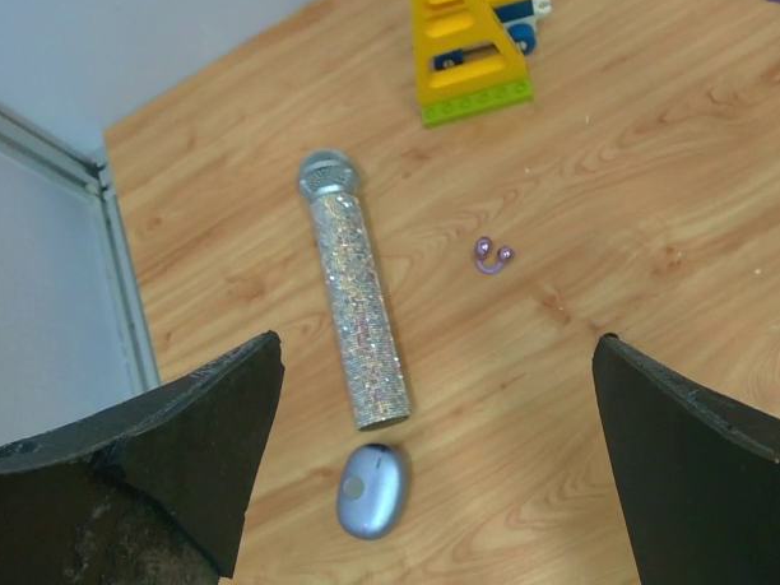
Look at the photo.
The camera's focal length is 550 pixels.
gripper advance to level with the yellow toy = 321 millimetres
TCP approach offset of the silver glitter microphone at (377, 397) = 99 millimetres
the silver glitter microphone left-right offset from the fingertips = 43 millimetres to the left
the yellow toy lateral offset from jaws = 27 millimetres to the right
